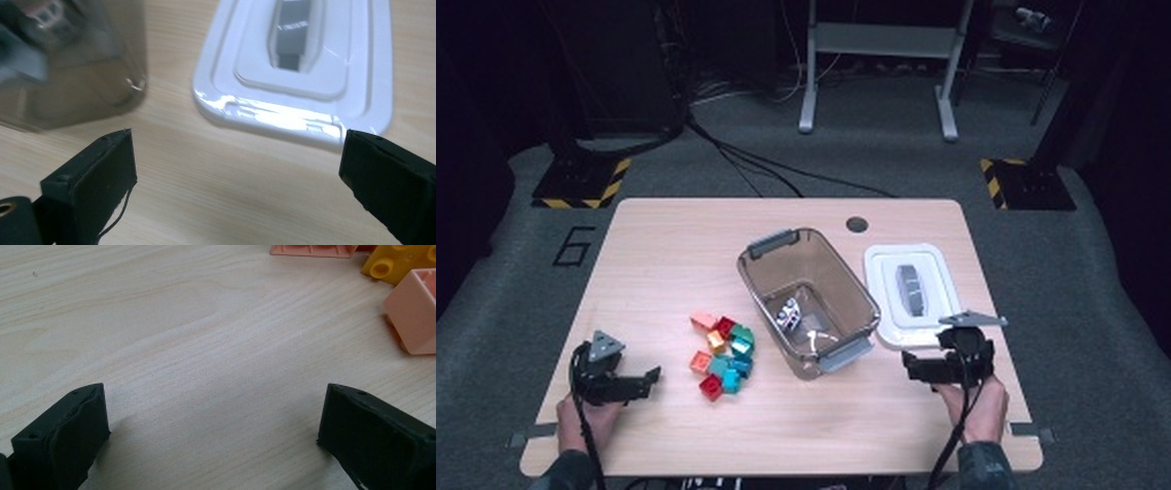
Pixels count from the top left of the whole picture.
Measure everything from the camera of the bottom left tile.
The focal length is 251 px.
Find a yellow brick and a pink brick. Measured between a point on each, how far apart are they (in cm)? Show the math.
Yellow brick: at (397, 263), depth ≈ 12.8 cm
Pink brick: at (415, 316), depth ≈ 10.8 cm
Offset in the image plane ≈ 3.4 cm
Depth offset = 12.8 - 10.8 = 2.0 cm
Distance = √(offset in the image plane² + depth offset²) = √(3.4² + 2.0²) = 3.9 cm
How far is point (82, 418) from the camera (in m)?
0.073
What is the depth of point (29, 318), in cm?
13.3
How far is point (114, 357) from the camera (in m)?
0.120
